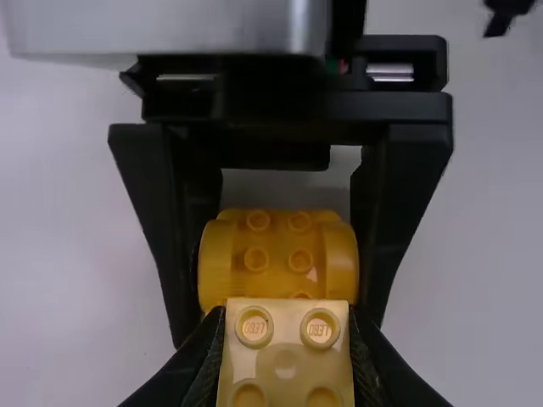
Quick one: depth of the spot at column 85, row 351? 12.6 centimeters.
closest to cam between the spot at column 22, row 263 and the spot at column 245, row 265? The spot at column 245, row 265.
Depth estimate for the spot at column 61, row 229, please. 15.4 centimeters.
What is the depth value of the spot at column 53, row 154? 17.8 centimeters.
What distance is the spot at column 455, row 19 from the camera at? 26.2 centimeters.
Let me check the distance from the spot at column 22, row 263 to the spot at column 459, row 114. 24.7 centimeters.
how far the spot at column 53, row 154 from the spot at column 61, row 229 5.0 centimeters.
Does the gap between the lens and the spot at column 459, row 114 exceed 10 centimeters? Yes.
